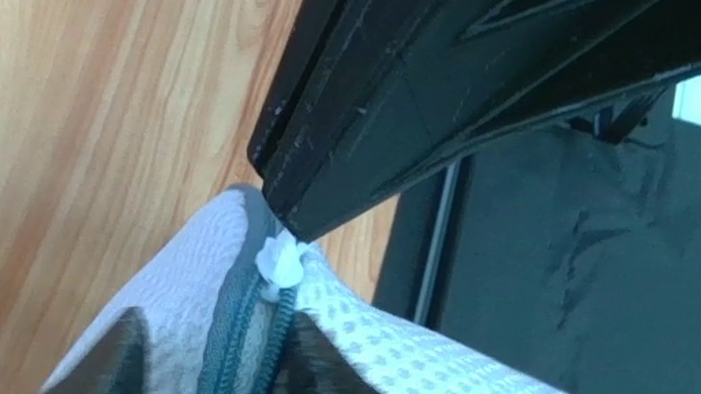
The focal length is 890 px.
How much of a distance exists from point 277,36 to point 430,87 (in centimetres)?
24.6

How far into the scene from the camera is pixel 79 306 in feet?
0.953

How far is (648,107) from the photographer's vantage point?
392 millimetres

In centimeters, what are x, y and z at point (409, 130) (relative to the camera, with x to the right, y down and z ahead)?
(0.7, -0.8, 11.6)

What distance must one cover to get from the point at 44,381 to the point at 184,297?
16.5 cm

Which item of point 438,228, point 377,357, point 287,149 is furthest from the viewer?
point 438,228

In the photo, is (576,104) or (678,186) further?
(678,186)

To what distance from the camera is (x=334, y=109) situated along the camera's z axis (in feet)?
0.357

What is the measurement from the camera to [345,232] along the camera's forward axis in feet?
1.106

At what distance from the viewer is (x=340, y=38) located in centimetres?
10.6

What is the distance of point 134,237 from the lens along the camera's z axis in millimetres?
304

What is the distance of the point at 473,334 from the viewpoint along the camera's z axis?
343 mm

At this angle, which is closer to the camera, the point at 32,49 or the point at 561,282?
the point at 32,49

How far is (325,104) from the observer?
0.110m

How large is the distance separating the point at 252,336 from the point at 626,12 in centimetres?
6.8

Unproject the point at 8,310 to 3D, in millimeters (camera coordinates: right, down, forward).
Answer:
(-114, 38, 281)

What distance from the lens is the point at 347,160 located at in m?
0.113

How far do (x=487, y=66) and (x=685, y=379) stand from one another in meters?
0.294

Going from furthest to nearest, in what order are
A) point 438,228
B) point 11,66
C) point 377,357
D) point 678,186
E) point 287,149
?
point 678,186 > point 438,228 > point 11,66 > point 377,357 > point 287,149

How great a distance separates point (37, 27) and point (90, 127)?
0.137ft

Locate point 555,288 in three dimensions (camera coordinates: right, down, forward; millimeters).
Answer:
(79, 36, 362)

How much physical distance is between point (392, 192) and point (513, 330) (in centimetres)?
23.6

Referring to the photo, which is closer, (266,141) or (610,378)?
(266,141)
